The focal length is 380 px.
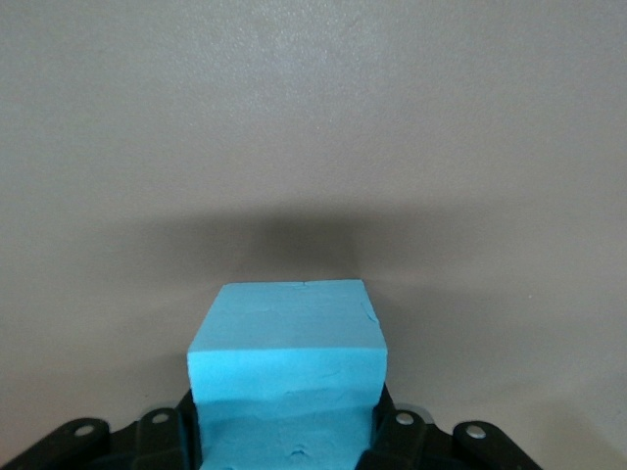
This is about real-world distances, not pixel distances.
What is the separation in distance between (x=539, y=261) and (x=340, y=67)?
12.3 centimetres

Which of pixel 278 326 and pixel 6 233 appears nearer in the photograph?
pixel 278 326

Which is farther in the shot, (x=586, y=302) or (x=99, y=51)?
(x=586, y=302)

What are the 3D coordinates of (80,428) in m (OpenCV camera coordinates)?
(-0.066, 0.053, 0.105)

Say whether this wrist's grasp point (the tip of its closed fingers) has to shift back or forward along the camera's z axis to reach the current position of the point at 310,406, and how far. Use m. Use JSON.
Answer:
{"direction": "back", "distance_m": 0.044}

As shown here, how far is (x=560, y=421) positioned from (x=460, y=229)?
0.394 ft

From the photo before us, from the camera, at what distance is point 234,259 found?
0.17m

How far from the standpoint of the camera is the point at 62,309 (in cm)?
17.1

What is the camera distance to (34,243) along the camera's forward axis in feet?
0.53

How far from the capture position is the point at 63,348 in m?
0.18

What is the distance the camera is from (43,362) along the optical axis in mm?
177

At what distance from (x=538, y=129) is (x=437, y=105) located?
44 millimetres

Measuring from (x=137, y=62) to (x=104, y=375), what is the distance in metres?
0.14

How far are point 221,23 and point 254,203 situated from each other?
7.0cm

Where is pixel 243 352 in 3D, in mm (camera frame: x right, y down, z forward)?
(-22, 34, 115)

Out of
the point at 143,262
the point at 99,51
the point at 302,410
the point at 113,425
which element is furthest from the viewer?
the point at 113,425

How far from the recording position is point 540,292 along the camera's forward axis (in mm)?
176

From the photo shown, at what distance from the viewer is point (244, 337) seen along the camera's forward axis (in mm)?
122

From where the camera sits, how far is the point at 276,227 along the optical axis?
0.539ft

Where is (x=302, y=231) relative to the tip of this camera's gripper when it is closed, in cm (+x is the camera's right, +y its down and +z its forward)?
(0.4, -6.6, 0.1)

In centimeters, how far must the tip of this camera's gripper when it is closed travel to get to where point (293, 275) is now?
4.6

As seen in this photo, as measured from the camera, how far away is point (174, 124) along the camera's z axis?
0.15m

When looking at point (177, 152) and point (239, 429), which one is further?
point (177, 152)

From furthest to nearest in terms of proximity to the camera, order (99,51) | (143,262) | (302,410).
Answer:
(143,262) > (99,51) > (302,410)

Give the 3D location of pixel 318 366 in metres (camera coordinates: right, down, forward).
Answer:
(0.001, 0.039, 0.117)

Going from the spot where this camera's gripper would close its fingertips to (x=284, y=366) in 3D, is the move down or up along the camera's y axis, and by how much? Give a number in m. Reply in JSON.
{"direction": "up", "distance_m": 0.023}
